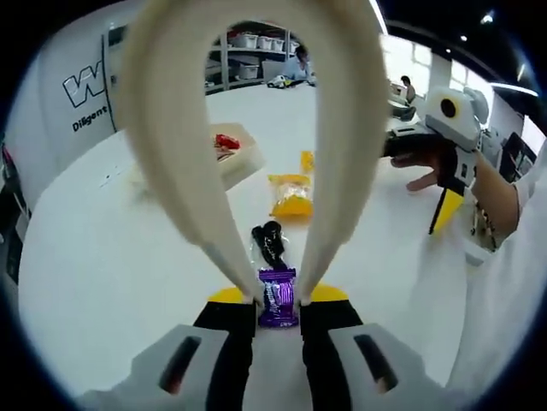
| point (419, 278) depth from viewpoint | 12.3 centimeters |
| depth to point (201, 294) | 12.0 centimeters |
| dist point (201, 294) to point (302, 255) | 9.0 centimeters |
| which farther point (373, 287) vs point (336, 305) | point (373, 287) |
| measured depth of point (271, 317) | 10.1 centimeters |
